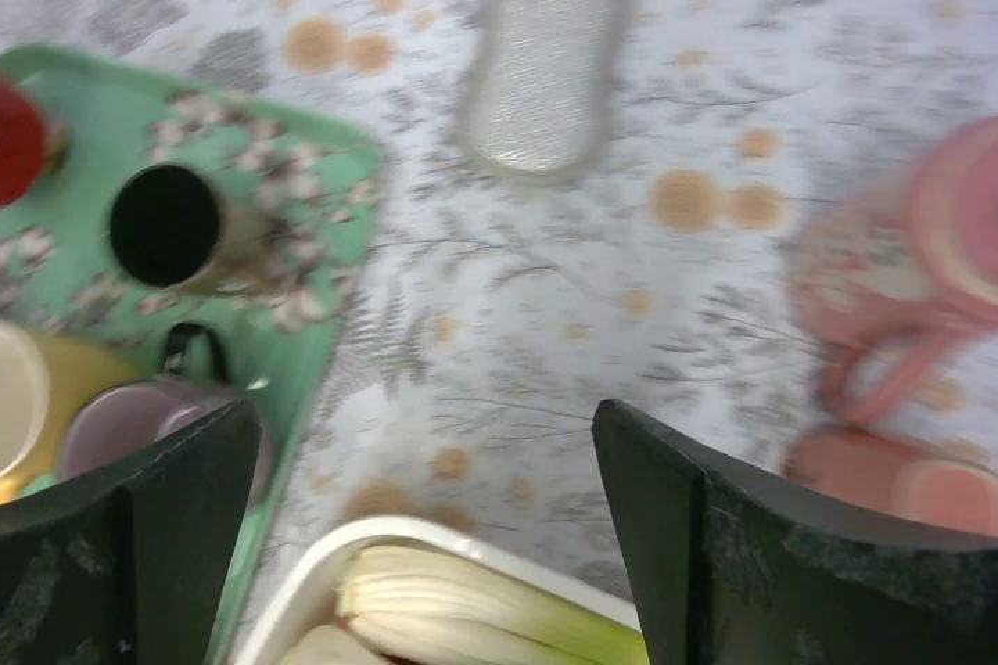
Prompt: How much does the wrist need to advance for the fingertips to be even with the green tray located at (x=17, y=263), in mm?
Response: About 223 mm

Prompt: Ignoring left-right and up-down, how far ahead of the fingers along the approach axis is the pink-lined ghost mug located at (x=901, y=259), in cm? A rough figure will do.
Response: About 10 cm

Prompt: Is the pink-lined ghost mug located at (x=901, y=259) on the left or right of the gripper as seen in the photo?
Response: Right

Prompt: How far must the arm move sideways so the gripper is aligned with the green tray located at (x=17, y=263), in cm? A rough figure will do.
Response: 29 cm left

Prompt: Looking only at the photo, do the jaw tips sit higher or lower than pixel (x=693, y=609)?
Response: Higher

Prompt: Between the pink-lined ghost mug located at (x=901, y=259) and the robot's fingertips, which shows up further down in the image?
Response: The robot's fingertips

